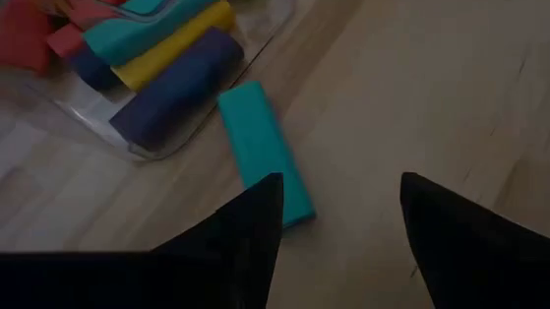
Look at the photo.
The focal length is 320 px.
If this photo were printed on clear film and viewed from the back, would the long yellow block located at (141, 71) be on the right or left of the blue block located at (261, 150)?
Answer: Right.
If this photo were printed on thin paper and viewed through the back against a light, would the long yellow block located at (141, 71) appear to the left or right of the blue block located at (261, 150)?
Answer: Right.
